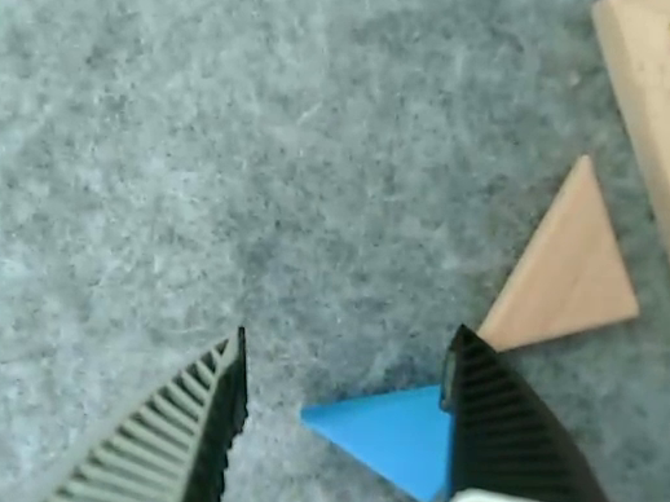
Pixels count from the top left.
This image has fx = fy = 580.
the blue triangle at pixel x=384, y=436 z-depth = 5.1in
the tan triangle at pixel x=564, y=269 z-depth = 4.9in
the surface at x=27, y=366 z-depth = 5.2in
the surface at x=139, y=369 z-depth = 5.3in
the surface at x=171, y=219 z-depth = 5.1in
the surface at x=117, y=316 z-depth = 5.2in
